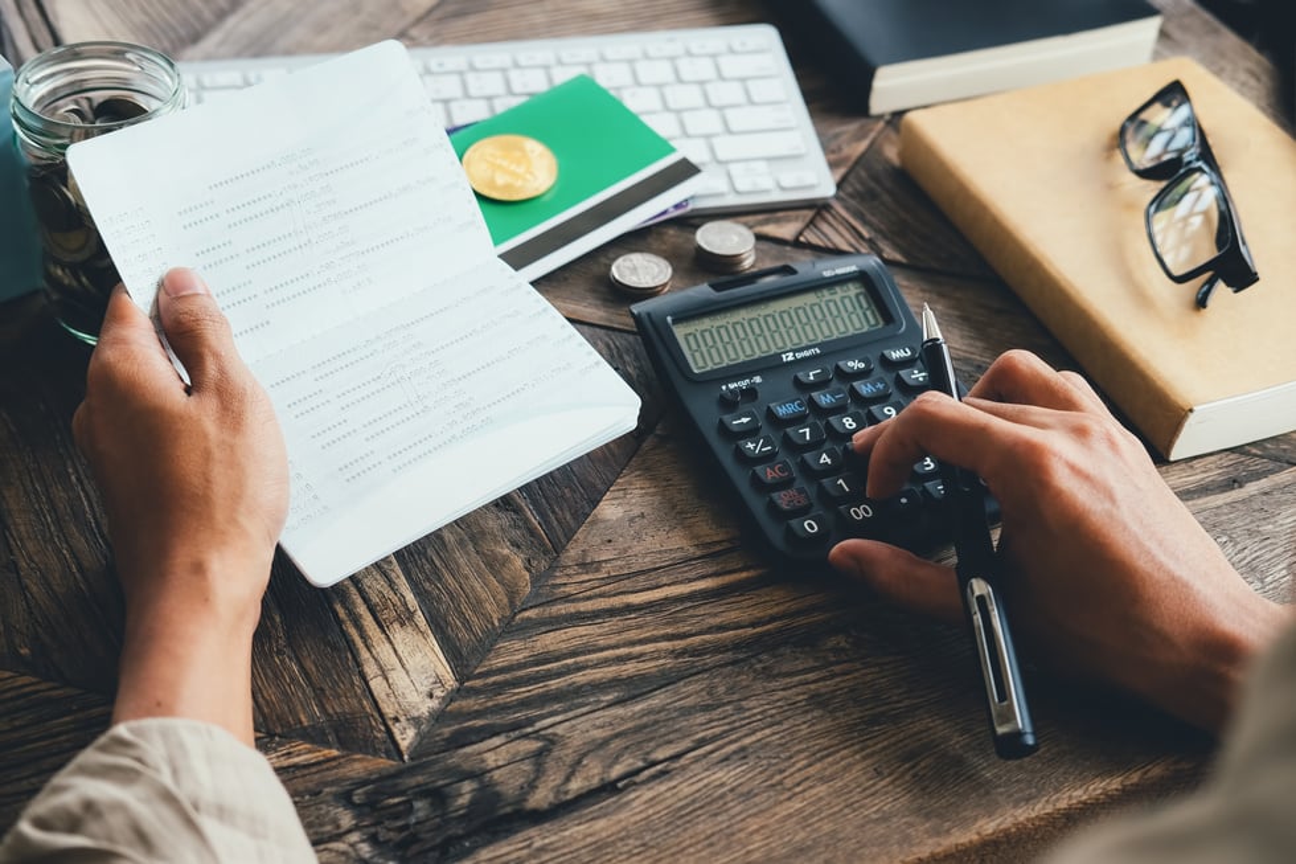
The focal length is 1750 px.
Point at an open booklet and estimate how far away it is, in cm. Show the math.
Position in the image: (359, 299)
Opposite edges: (196, 109), (513, 486)
Size in pixels = √((513 - 196)² + (486 - 109)²) = 493 px
Actual size ≈ 16.4 cm
Depth = focal length · actual size / size in pixels = 1750 · 16.4 / 493 = 58.2 cm
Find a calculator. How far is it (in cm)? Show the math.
Position in the image: (800, 396)
Opposite edges: (726, 279), (906, 547)
Size in pixels = √((906 - 726)² + (547 - 279)²) = 323 px
Actual size ≈ 11.0 cm
Depth = focal length · actual size / size in pixels = 1750 · 11.0 / 323 = 59.6 cm
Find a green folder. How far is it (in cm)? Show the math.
Position in the image: (587, 176)
Opposite edges: (487, 218), (664, 139)
Size in pixels = √((664 - 487)² + (218 - 139)²) = 194 px
Actual size ≈ 7.4 cm
Depth = focal length · actual size / size in pixels = 1750 · 7.4 / 194 = 66.8 cm
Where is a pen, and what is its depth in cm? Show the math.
Position in the image: (981, 577)
Opposite edges: (926, 307), (1017, 756)
Size in pixels = √((1017 - 926)² + (756 - 307)²) = 458 px
Actual size ≈ 13.9 cm
Depth = focal length · actual size / size in pixels = 1750 · 13.9 / 458 = 53.1 cm
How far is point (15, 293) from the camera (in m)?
0.622
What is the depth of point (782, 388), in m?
0.597
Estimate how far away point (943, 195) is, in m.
0.701
